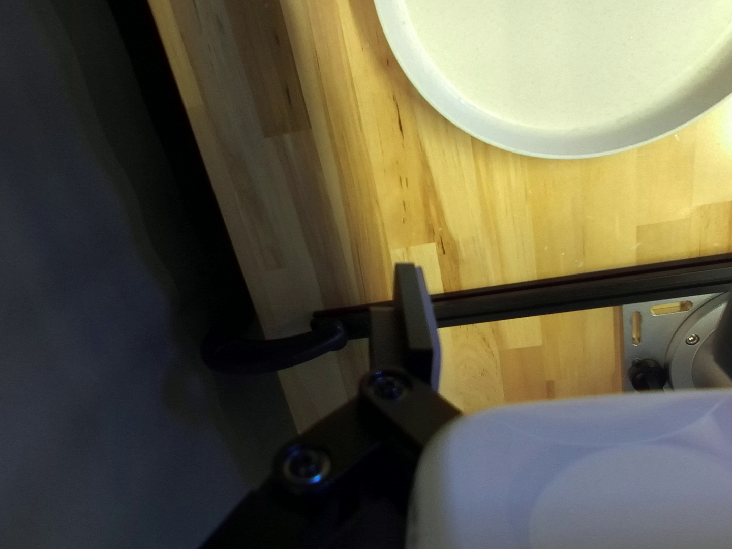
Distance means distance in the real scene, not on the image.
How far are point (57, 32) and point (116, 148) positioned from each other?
91 mm

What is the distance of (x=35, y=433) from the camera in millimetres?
333

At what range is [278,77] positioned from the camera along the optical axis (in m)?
0.365

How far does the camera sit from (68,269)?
0.381 m

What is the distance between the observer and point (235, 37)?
356 millimetres

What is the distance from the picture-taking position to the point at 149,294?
463 mm

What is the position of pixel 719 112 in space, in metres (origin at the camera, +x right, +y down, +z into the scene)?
(0.222, -0.102, 0.351)

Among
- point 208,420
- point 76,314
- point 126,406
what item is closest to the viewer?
point 76,314

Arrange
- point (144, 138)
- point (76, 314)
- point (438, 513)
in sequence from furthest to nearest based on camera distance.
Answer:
point (144, 138) → point (76, 314) → point (438, 513)

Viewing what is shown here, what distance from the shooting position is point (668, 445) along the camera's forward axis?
0.072 metres

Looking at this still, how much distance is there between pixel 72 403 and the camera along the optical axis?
365 mm

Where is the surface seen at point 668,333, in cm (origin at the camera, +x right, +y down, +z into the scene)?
(23.0, 4.5, 41.9)

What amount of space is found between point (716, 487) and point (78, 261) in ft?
1.353

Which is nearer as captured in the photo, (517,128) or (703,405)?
(703,405)

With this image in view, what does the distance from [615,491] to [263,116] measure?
0.354m

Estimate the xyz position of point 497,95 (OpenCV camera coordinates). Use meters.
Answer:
(0.085, -0.115, 0.354)

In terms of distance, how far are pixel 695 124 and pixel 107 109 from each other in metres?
0.435

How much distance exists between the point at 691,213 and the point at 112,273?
42.9cm

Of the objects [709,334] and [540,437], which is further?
[709,334]

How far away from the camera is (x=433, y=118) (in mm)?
368

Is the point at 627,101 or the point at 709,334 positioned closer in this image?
the point at 627,101

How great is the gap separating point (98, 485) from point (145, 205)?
9.16 inches

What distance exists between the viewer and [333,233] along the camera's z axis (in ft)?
1.350
